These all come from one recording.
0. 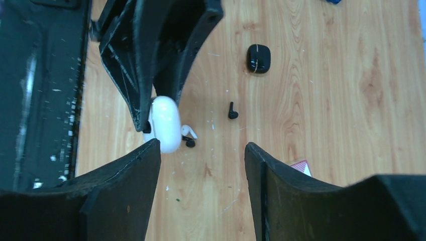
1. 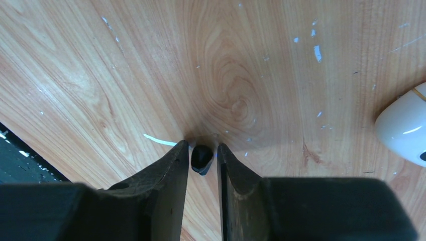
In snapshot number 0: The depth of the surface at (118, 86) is 200 millimetres.
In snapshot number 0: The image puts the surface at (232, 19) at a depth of 408 millimetres.
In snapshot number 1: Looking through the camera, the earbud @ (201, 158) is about 146 millimetres away.
